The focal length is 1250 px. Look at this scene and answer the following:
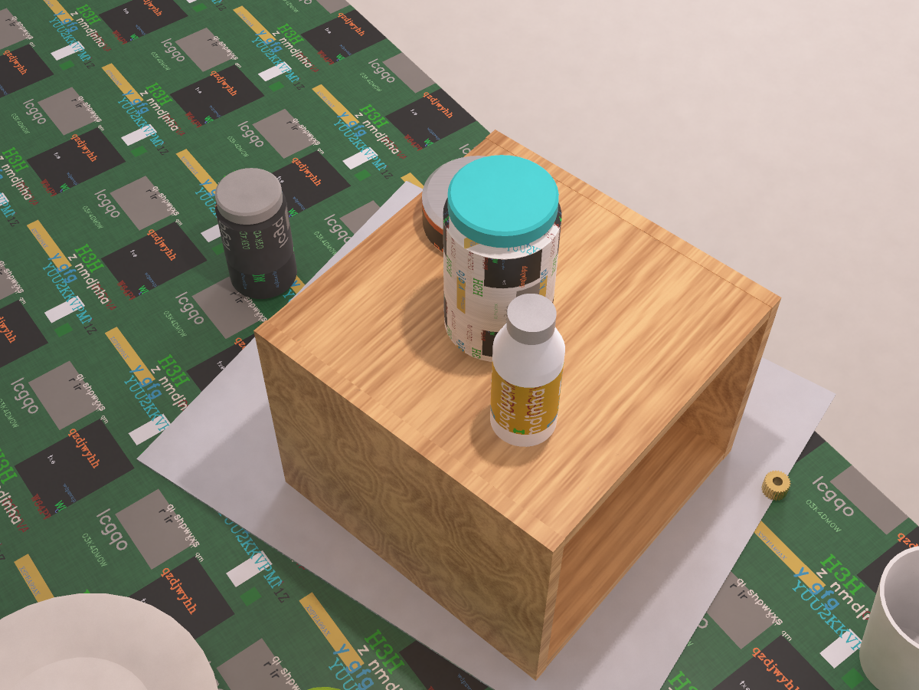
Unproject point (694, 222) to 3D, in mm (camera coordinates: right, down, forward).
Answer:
(413, -214, 2189)

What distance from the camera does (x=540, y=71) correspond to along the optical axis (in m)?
2.426

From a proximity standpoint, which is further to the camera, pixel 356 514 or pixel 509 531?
pixel 356 514

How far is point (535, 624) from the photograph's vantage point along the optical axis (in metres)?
0.888

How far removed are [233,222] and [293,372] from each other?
259mm

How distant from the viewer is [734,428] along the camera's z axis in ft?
3.422

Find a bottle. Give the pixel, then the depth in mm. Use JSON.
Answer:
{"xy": [527, 372], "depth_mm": 773}

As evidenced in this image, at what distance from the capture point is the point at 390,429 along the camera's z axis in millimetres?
846

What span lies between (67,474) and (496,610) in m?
0.403

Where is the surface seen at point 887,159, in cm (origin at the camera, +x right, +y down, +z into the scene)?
(78.2, -34.0, 228.5)

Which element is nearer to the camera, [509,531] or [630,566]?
[509,531]

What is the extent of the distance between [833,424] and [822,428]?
2.1 centimetres

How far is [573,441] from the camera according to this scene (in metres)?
0.842

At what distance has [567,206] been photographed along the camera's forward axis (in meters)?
0.971

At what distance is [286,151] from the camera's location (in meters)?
1.308

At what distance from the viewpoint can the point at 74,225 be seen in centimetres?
124.5

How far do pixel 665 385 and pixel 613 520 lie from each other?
199 mm
